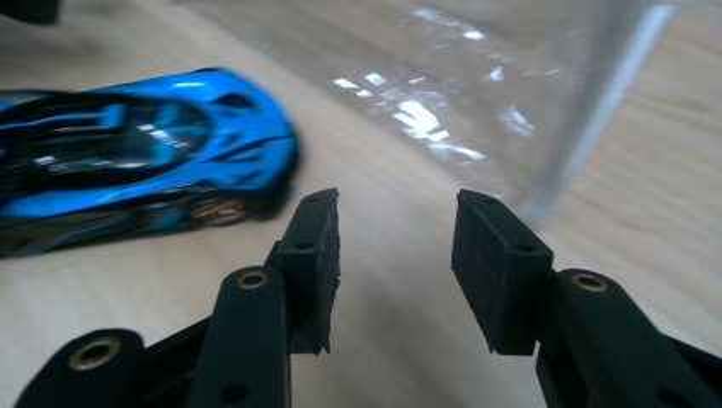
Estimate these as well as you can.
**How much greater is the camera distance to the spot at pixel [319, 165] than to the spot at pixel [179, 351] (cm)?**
10.2 centimetres, approximately.

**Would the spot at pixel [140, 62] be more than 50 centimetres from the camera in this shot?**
no

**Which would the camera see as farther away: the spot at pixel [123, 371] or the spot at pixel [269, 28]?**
The spot at pixel [269, 28] lies farther out.

